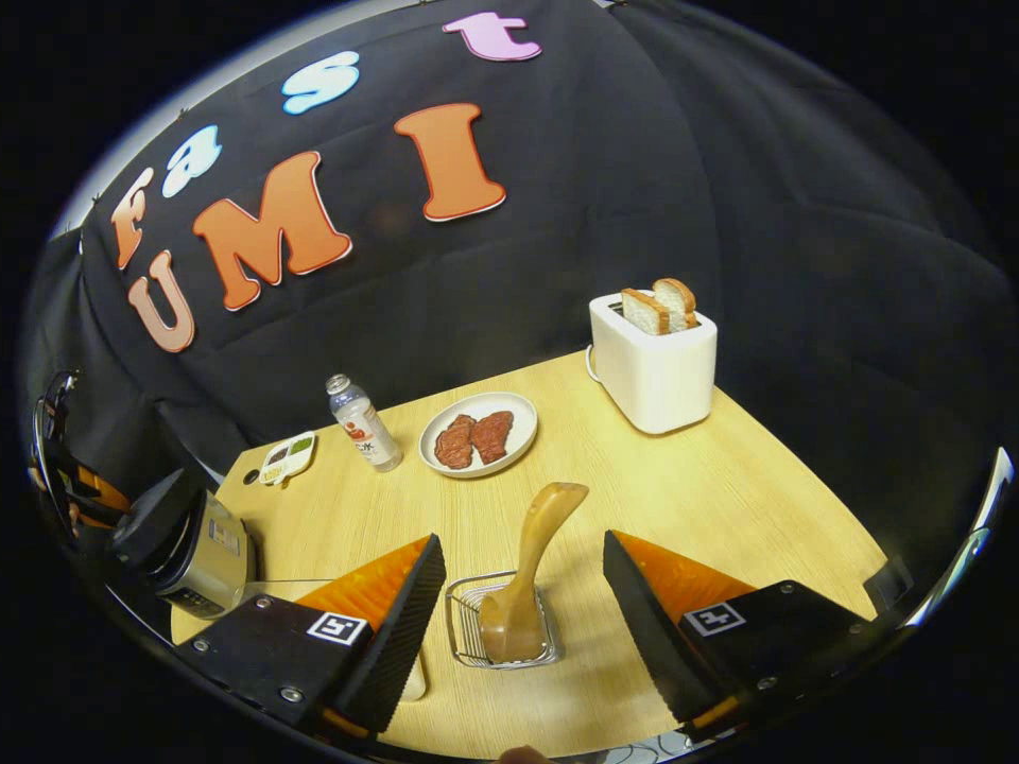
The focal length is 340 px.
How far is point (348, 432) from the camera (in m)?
0.500
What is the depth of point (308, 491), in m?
0.542
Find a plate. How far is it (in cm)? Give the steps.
Location: (481, 404)
Edge pixels: (420, 455), (537, 416)
Apparent size = √((537 − 420)² + (455 − 416)²) = 123 px
Real size ≈ 20.9 cm
Depth = focal length × real size / apparent size = 340 × 20.9 / 123 = 57.8 cm
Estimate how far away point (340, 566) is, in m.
0.372
